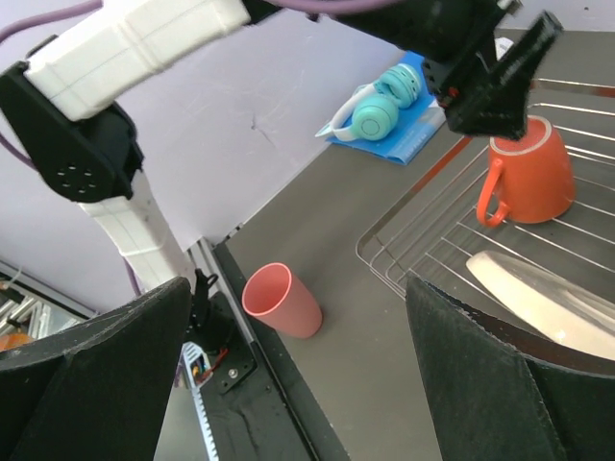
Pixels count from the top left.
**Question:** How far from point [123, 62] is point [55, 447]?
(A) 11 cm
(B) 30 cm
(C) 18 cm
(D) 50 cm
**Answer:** B

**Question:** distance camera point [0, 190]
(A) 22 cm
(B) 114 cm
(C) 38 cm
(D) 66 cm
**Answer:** D

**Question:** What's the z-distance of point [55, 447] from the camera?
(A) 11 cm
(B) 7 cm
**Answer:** B

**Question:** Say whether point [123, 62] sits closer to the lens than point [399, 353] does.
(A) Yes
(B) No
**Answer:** A

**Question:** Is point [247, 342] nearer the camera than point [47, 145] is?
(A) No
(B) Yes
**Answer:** A

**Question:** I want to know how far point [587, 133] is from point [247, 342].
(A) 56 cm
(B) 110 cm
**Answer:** A

